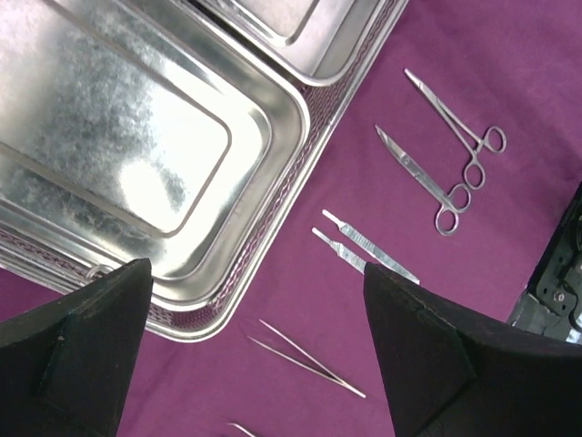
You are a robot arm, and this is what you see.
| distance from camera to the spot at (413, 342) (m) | 0.10 |
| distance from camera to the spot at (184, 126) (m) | 0.27 |
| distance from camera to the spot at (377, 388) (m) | 0.37 |
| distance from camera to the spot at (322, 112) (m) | 0.26 |
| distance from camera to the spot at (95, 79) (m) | 0.24 |
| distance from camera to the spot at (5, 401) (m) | 0.06 |
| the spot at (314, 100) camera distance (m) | 0.26 |
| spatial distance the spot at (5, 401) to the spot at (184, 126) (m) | 0.23 |
